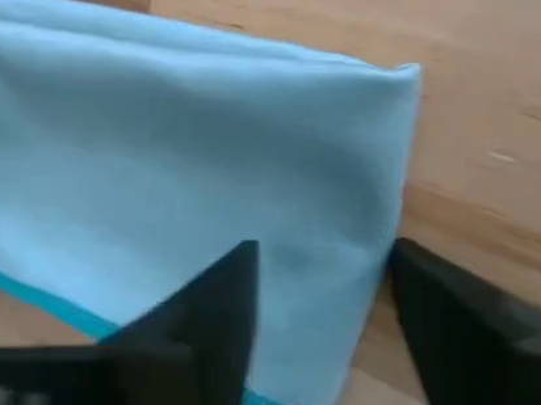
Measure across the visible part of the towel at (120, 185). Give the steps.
True size ~ 11.0 cm
Opposite edges: (92, 334), (152, 17)
Size in pixels = sqrt((152 - 92)**2 + (334 - 17)**2) = 323 px
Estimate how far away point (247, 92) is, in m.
0.110
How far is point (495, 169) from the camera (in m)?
0.095
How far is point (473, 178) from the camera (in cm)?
9.7
